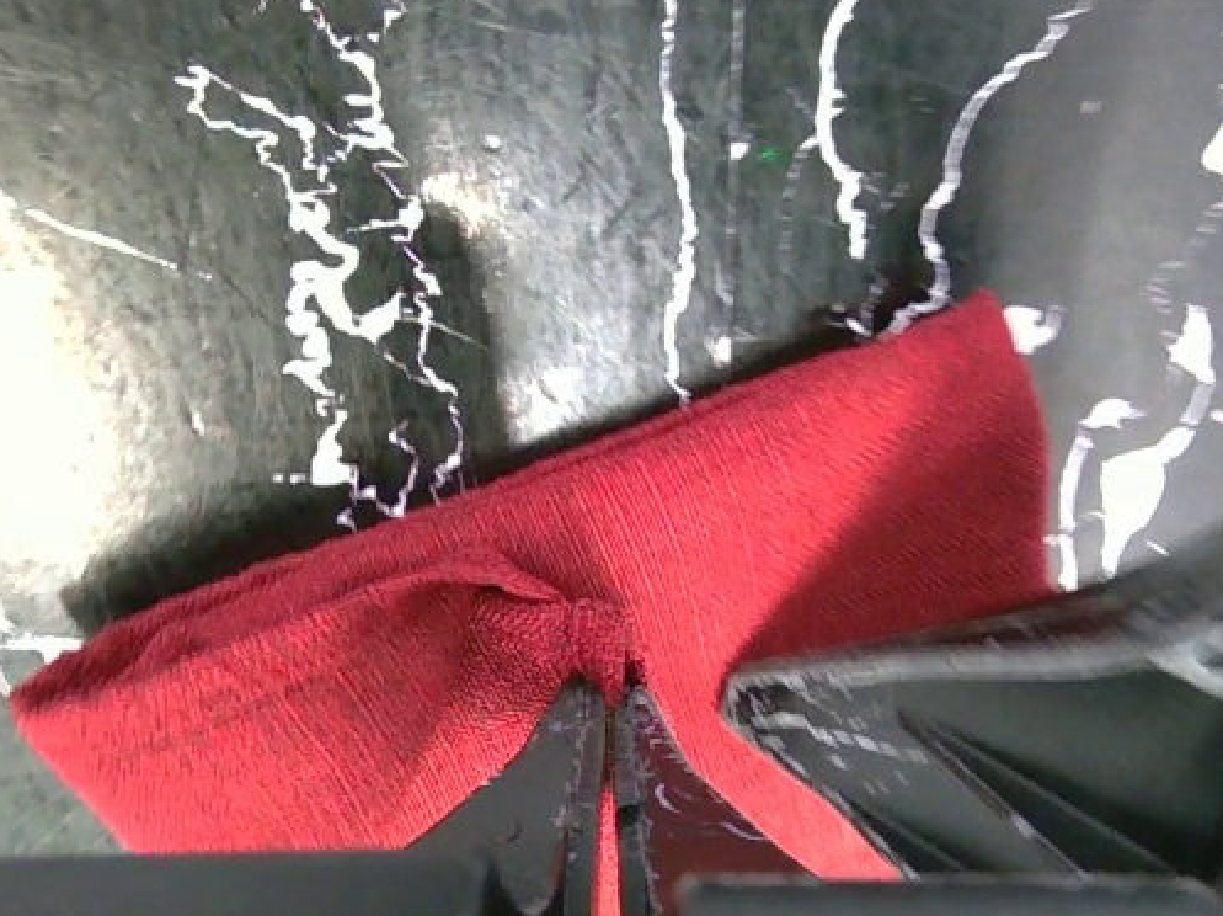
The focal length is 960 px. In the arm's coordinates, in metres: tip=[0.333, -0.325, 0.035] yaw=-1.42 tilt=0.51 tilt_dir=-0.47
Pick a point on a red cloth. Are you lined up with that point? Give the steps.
Red cloth: at (321, 698)
Spot straight below the gripper: (574, 631)
Gap right in the image ≈ -0.043 m
Gap up in the image ≈ 0.009 m (measured parallel to the ground, though from here the point appears below the landing spot)
Image right, in the arm's axes = (cos(yaw), sin(yaw)) = (cos(-1.42), sin(-1.42)) = (0.150, -0.989)
Image up, in the arm's axes = (-sin(yaw), cos(yaw)) = (0.989, 0.150)
Move = gap right × image right + gap up × image up = -0.043 × (0.150, -0.989) + 0.009 × (0.989, 0.150) = (0.002, 0.044) m
Target = tip + move = (0.333, -0.325) + (0.002, 0.044) = (0.335, -0.281) m
Length of the move = √(0.002² + 0.044²) = 0.044 m
Lined up (within 0.02 m)? 0.044 ≥ 0.02, so no
